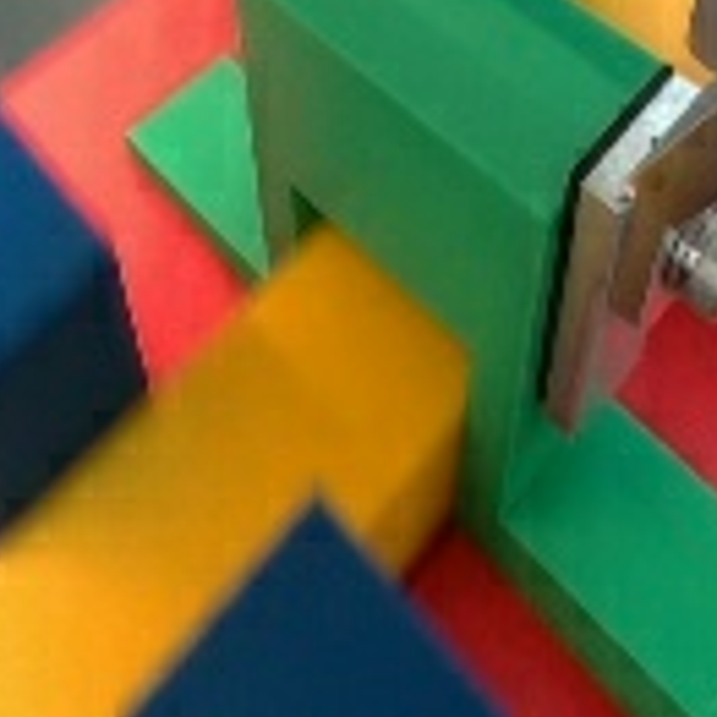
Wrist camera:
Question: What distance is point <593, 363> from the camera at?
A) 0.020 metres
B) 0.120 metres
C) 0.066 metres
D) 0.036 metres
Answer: B) 0.120 metres

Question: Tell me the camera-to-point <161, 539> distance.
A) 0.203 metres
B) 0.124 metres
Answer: B) 0.124 metres

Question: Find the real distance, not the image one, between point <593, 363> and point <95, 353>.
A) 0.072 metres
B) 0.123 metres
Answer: A) 0.072 metres

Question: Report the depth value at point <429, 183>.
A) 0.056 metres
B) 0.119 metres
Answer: B) 0.119 metres

